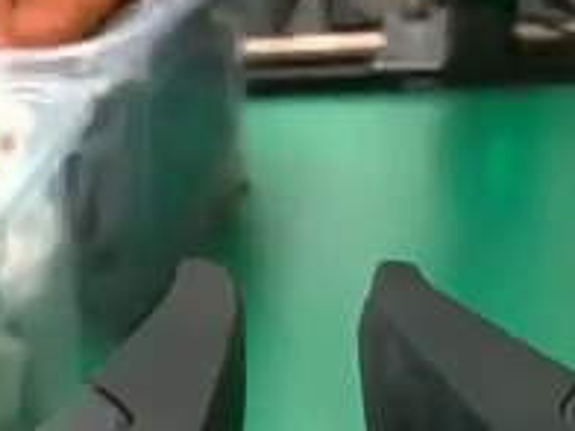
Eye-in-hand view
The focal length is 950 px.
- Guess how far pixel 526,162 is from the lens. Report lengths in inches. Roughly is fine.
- Its depth is about 24 inches.
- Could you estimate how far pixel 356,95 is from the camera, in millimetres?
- Roughly 761 millimetres.
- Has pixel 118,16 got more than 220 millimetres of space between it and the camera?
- Yes
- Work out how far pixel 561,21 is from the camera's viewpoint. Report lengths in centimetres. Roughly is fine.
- That's 76 centimetres.
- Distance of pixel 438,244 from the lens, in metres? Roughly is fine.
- Estimated at 0.52 metres.
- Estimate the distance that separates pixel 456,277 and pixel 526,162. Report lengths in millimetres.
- Around 152 millimetres, point to point.
